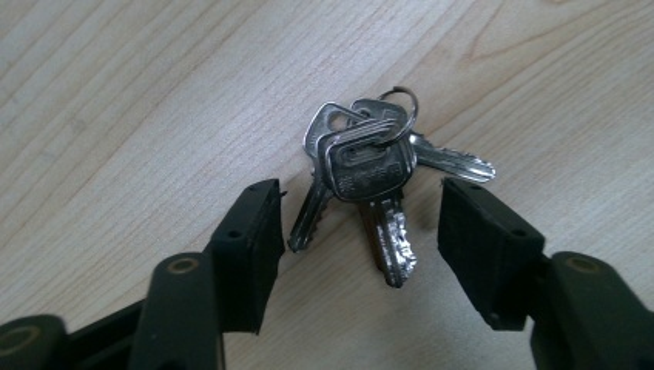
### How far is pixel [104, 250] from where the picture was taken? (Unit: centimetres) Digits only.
11.9

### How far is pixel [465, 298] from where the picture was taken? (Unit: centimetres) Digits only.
11.5

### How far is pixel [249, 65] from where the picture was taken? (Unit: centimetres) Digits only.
10.9

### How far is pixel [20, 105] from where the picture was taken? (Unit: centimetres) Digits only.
11.4

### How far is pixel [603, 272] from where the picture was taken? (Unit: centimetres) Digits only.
6.2

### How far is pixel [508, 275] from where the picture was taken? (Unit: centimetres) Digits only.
6.9

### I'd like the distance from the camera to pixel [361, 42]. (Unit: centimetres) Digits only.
10.7

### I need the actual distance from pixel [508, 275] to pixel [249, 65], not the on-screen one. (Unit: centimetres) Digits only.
9.4

